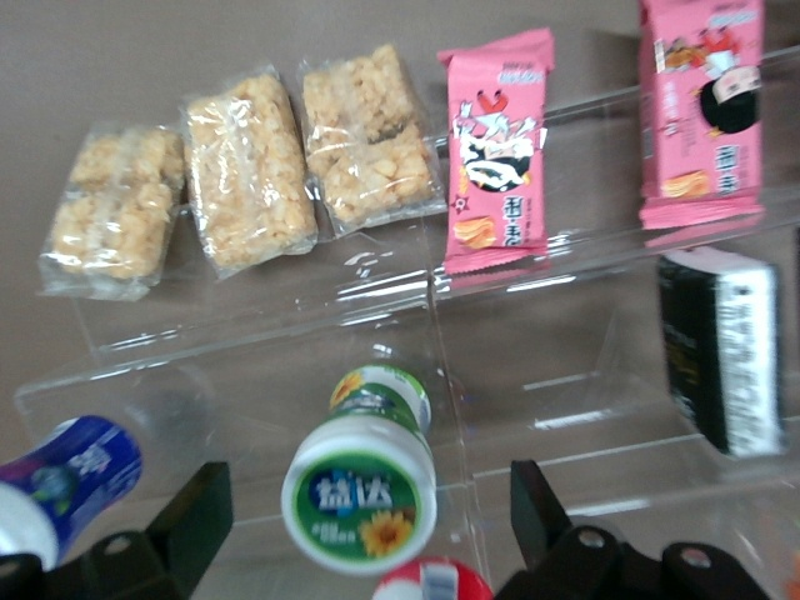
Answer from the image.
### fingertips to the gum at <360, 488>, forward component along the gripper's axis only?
about 9 mm

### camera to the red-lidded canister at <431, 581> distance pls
about 179 mm

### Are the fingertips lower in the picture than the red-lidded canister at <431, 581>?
no

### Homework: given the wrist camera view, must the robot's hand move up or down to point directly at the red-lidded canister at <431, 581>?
down

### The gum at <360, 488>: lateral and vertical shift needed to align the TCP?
6 mm left, 13 mm down

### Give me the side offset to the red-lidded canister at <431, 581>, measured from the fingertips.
20 mm right

